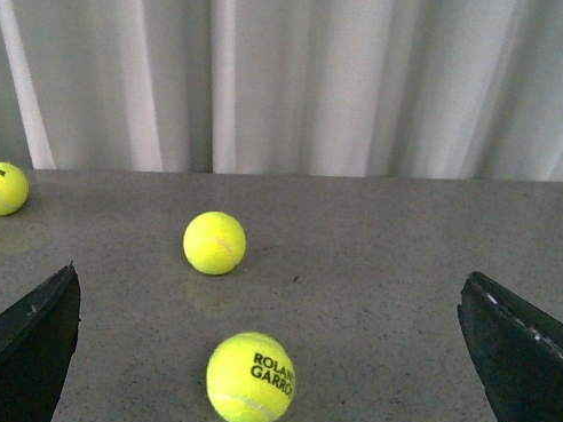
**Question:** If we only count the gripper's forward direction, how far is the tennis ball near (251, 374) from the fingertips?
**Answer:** Approx. 138 mm.

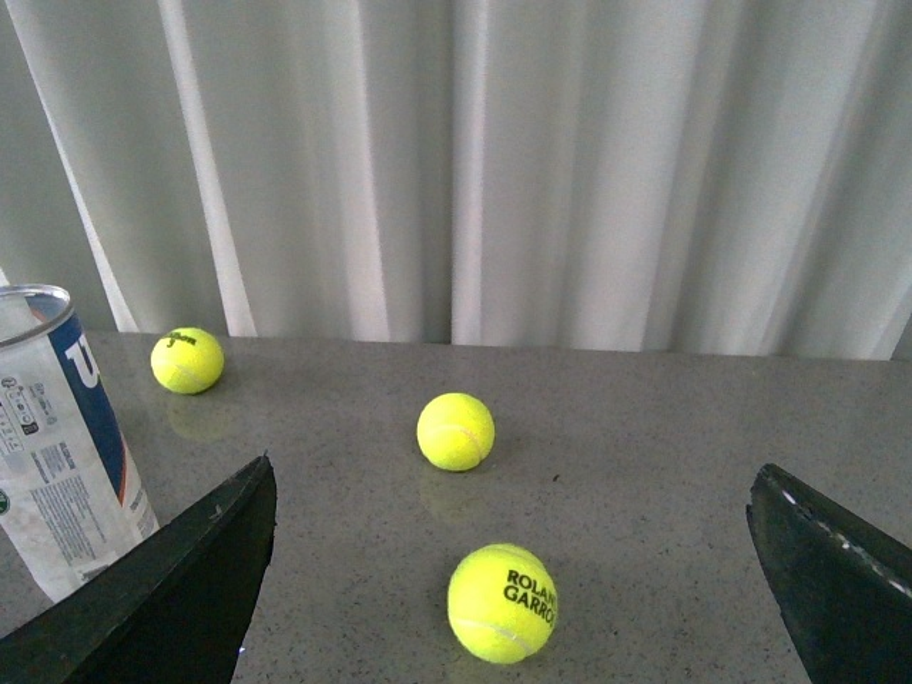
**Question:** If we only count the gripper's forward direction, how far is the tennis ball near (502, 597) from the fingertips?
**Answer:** Approx. 137 mm.

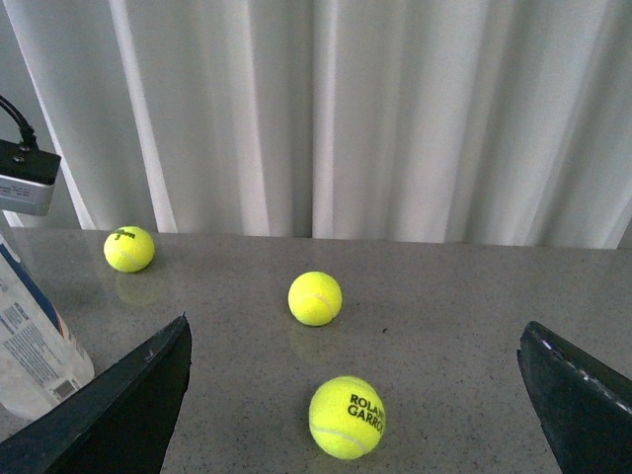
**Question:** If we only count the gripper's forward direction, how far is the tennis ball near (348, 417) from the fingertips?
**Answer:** Approx. 134 mm.

